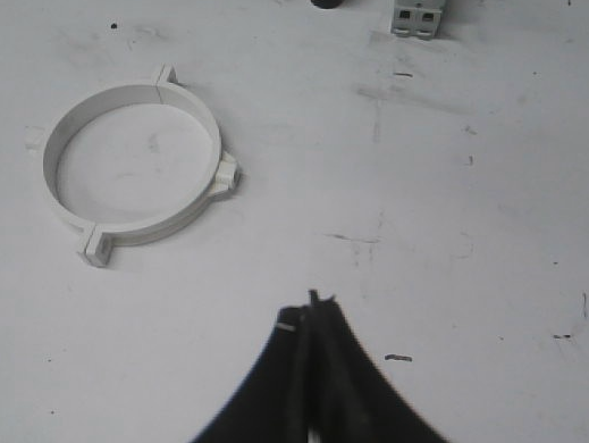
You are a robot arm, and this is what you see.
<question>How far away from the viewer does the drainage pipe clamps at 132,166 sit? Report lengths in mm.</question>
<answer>391 mm</answer>
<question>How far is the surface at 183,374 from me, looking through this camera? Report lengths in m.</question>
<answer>0.327 m</answer>
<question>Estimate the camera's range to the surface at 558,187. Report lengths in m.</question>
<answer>0.379 m</answer>
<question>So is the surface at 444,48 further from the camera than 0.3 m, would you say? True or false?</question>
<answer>true</answer>
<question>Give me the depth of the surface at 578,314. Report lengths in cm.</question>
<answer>34.0 cm</answer>
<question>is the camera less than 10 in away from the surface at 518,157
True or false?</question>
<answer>false</answer>
